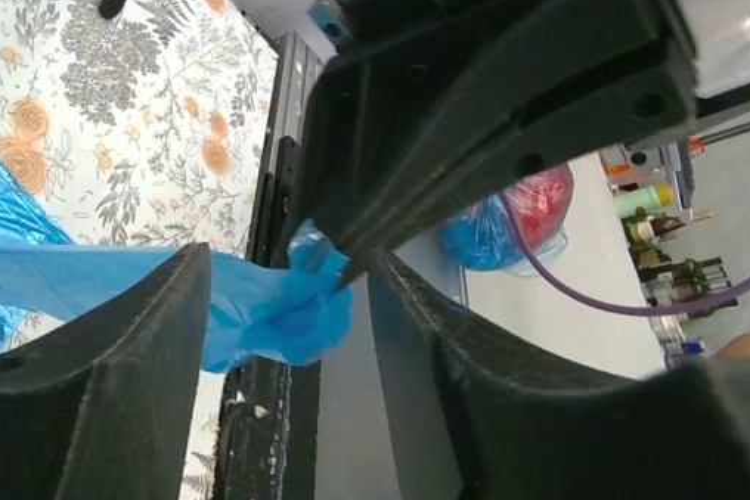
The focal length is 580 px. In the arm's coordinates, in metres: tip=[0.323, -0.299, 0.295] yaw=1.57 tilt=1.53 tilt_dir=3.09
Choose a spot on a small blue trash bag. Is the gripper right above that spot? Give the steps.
Small blue trash bag: at (278, 314)
Going straight down, the gripper lands at: (224, 282)
Offset right in the picture ~ 0.019 m
Offset up in the picture ~ -0.004 m
Picture right, in the arm's axes = (cos(yaw), sin(yaw)) = (cos(1.57), sin(1.57)) = (0.001, 1.000)
Picture up, in the arm's axes = (-sin(yaw), cos(yaw)) = (-1.000, 0.001)
Move = offset right * picture right + offset up * picture up = 0.019 * (0.001, 1.000) + (-0.004) * (-1.000, 0.001) = (0.004, 0.019) m
Goal = tip + move = (0.323, -0.299) + (0.004, 0.019) = (0.327, -0.280) m
Distance to move = sqrt(0.004**2 + 0.019**2) = 0.019 m
Lined up (within 0.02 m)? 0.019 < 0.02, so yes
